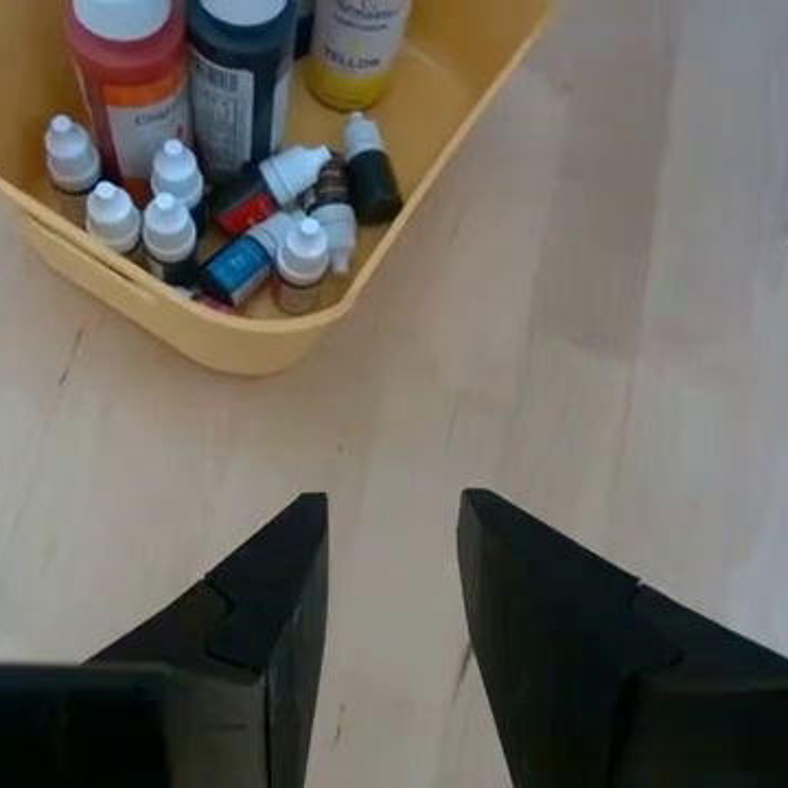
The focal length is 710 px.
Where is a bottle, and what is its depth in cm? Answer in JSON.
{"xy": [119, 84], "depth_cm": 21.3}
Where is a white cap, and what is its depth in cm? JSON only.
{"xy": [114, 217], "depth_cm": 23.0}
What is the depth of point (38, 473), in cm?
23.9
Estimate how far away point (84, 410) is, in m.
0.248
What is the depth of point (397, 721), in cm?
23.2
